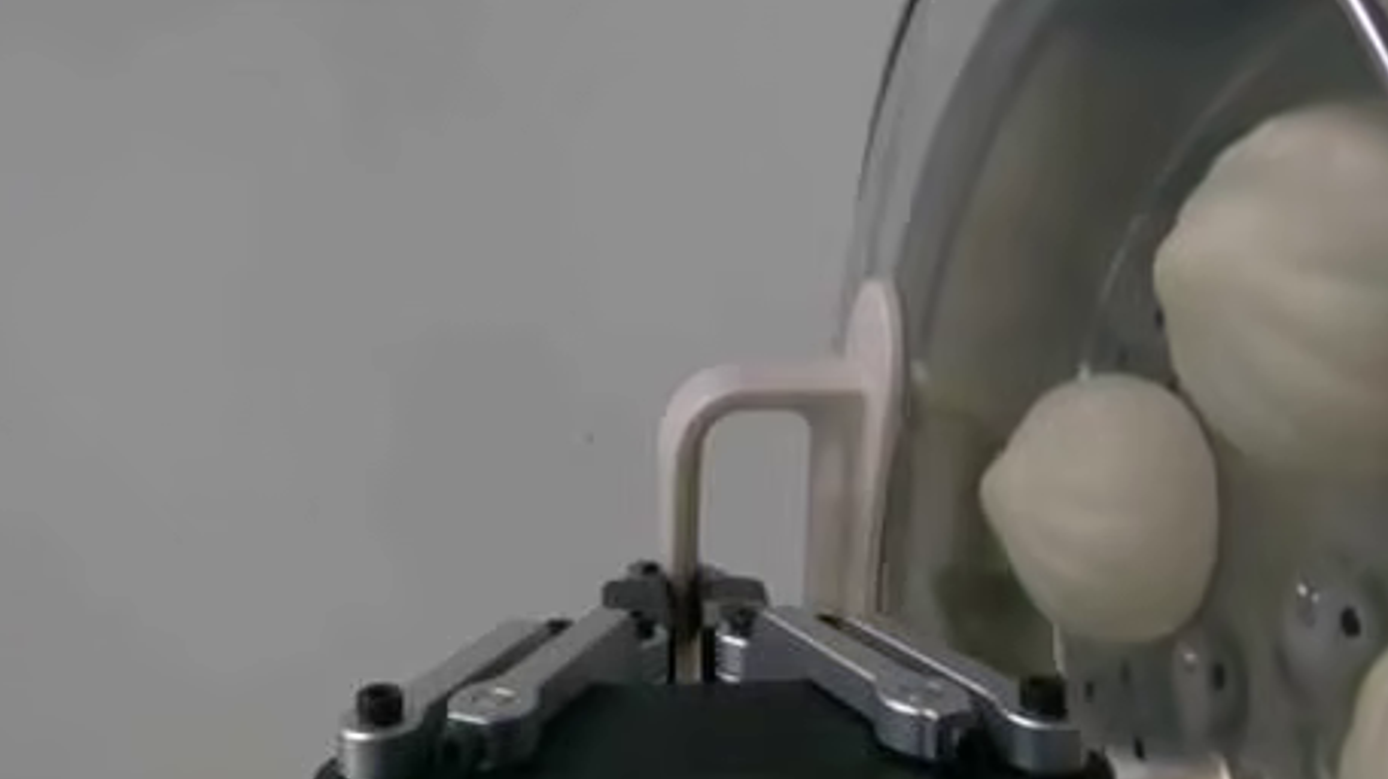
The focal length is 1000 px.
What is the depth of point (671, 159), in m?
0.526
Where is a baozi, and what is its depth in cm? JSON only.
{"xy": [1100, 497], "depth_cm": 27.1}
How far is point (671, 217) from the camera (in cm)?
53.2
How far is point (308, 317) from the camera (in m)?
0.544
